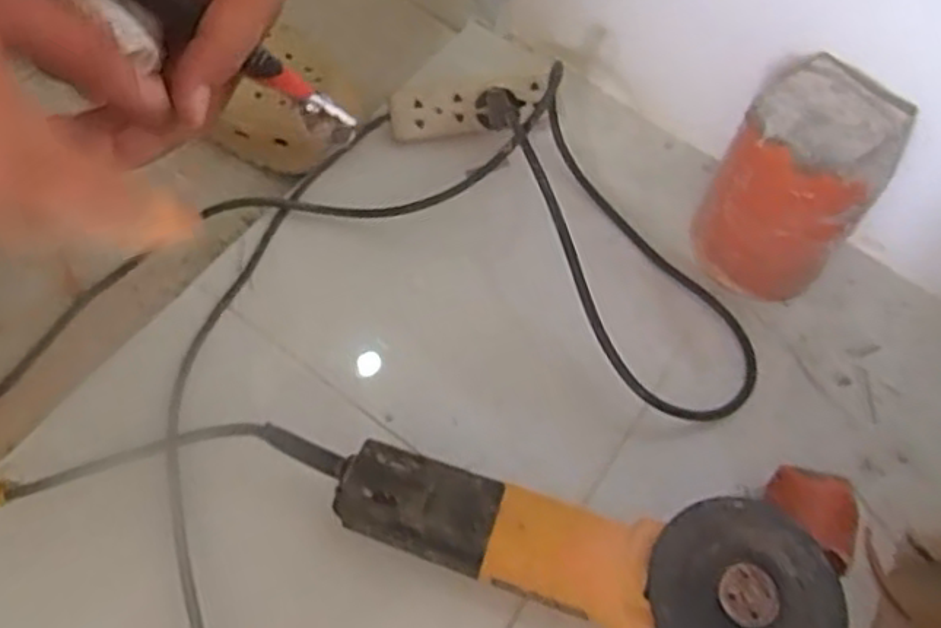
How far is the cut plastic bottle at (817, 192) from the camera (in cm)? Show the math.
Edges: (857, 69), (735, 290)
True size ≈ 18.8 cm
Size in the image = √((857 − 735)² + (290 − 69)²) = 252 px
Focal length ≈ 860 px
Depth = focal length × true size ÷ size in the image = 860 × 18.8 ÷ 252 = 64.2 cm
